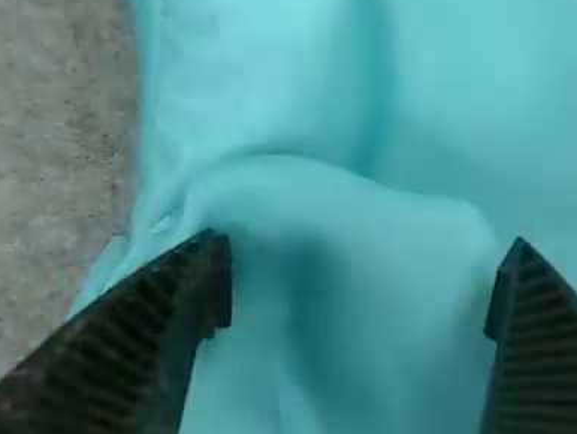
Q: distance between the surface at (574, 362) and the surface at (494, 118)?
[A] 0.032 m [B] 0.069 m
[B]
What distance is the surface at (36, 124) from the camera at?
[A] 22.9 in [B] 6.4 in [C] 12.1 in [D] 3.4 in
[B]
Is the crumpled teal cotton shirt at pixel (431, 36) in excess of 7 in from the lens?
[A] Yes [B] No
[B]
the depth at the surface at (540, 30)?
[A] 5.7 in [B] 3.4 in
[A]
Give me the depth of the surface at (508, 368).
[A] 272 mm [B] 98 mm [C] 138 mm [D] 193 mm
[B]
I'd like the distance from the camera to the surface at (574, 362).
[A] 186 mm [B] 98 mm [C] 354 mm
[B]
